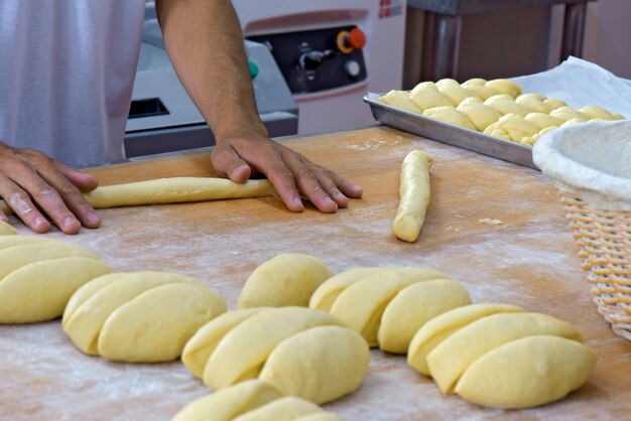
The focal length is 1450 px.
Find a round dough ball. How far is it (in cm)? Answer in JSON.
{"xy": [139, 314], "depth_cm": 144.7}
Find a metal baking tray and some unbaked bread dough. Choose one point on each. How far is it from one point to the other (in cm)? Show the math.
Metal baking tray: pixel (449, 133), depth ~ 217.7 cm
Unbaked bread dough: pixel (279, 352), depth ~ 135.6 cm
Gap across the image ~ 34.1 cm
Depth gap = 217.7 - 135.6 = 82.1 cm
Distance = sqrt(gap across the image**2 + depth gap**2) = sqrt(34.1**2 + 82.1**2) = 88.9 cm
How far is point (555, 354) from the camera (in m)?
1.39
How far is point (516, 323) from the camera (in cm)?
141.3
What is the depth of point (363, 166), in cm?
208.4
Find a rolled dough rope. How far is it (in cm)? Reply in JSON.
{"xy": [412, 195], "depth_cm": 187.0}
